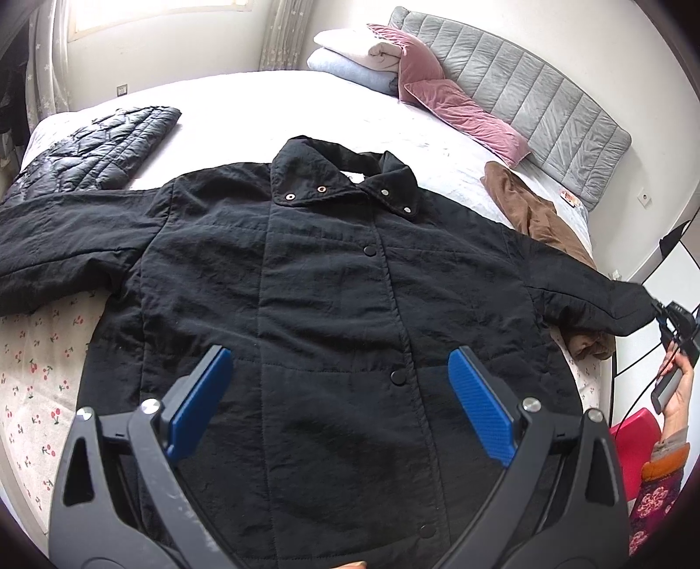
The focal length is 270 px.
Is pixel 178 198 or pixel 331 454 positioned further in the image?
pixel 178 198

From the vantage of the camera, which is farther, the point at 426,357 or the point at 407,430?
the point at 426,357

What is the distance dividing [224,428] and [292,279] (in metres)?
0.17

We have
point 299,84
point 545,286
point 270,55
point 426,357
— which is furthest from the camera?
point 270,55

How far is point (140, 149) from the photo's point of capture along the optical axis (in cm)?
36.6

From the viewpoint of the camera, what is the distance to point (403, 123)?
0.86m

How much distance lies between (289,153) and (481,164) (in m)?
0.74

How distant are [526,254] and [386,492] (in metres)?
0.44

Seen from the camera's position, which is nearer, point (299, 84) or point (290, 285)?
point (290, 285)

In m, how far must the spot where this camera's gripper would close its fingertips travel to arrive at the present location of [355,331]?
0.13

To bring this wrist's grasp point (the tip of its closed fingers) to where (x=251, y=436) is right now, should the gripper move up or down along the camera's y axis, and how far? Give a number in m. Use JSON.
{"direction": "down", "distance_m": 0.085}

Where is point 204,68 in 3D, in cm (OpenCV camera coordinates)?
(-105.6, -162.5, 144.5)

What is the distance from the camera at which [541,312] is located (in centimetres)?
32.1

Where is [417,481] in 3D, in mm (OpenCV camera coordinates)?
(66, 174, 172)

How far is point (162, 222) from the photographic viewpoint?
0.27 m

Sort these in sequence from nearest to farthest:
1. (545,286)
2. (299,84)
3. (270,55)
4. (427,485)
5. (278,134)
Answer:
1. (427,485)
2. (545,286)
3. (278,134)
4. (299,84)
5. (270,55)

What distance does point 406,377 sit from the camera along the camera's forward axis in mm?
244

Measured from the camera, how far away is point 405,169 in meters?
0.43

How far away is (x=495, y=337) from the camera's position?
29.7 cm

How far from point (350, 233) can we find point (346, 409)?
22.2cm

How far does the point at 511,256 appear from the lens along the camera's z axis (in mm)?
379

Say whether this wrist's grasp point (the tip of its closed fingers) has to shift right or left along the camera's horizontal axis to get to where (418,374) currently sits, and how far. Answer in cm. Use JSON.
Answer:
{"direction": "right", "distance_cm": 8.0}

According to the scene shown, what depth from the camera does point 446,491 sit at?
17.3cm

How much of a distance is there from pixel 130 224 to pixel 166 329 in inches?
6.13

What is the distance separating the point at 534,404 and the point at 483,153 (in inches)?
45.30

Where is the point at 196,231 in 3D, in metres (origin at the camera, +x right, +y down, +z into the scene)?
(-0.160, -0.049, 0.269)

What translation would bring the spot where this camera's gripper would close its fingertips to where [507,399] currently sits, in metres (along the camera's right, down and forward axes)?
(0.057, 0.007, -0.060)
